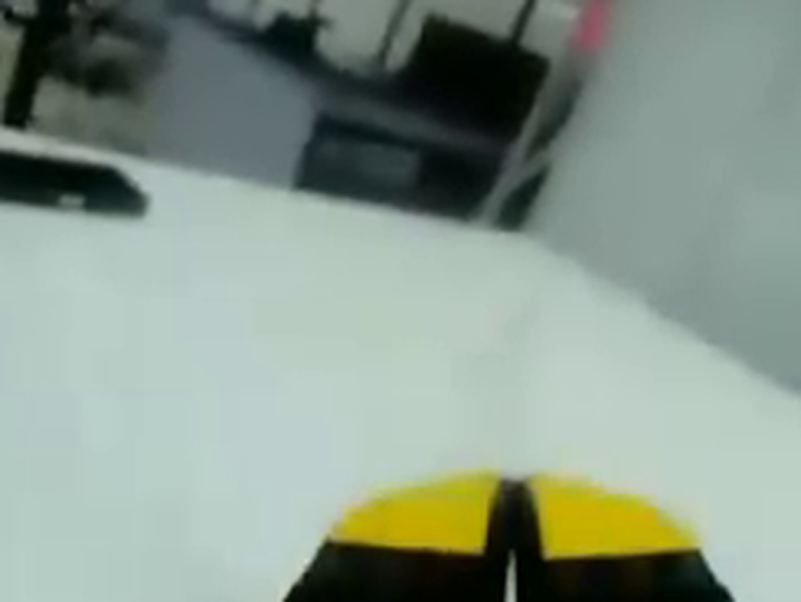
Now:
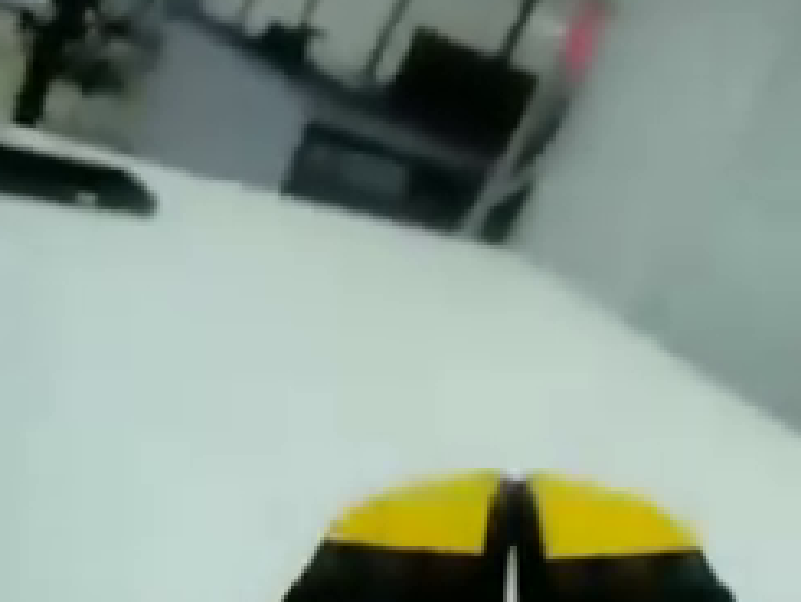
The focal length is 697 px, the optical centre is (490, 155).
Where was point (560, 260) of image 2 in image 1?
[579, 244]
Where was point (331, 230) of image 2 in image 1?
[337, 222]
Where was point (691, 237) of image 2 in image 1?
[711, 216]
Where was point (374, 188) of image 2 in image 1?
[386, 178]
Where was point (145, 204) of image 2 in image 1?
[136, 204]
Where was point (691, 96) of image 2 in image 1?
[706, 73]
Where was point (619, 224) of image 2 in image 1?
[638, 205]
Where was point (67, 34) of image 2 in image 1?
[53, 29]
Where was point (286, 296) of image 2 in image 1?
[285, 294]
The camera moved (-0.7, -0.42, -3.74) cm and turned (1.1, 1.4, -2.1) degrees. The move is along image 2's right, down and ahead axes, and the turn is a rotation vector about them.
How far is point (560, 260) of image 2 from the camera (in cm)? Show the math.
Match in image 1: (579, 244)
Lens distortion: small
Without the rotation = (579, 244) rotated by (-1.1, -1.4, 2.1) degrees = (558, 260)
Shift in x = 558 - 560 = -2 px, too small to triangulate
Estimated depth ≈ 279.4 cm
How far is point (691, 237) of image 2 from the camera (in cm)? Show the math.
Match in image 1: (711, 216)
Lens distortion: too large to triangulate
Estimated depth ≈ 259.3 cm
